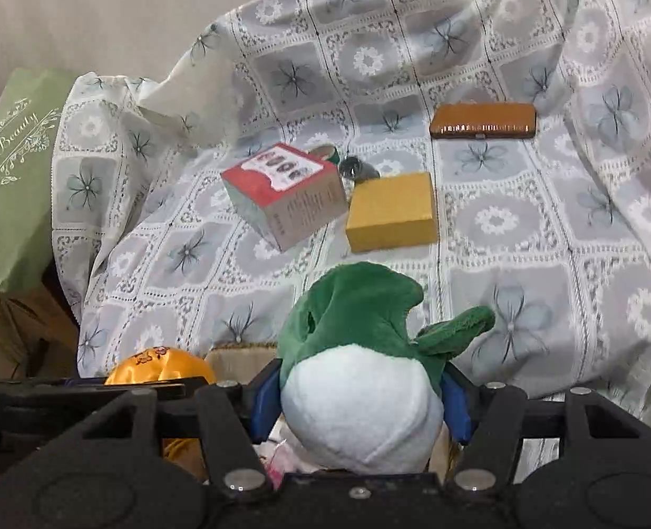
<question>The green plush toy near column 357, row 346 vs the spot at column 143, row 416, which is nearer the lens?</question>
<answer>the spot at column 143, row 416</answer>
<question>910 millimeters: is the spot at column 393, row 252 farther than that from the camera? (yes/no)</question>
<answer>no</answer>
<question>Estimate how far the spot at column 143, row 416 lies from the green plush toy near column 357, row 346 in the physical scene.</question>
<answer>6.0 centimeters</answer>
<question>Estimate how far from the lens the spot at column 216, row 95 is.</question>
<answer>64.3 centimeters</answer>
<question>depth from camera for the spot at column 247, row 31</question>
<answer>55.0 centimeters</answer>
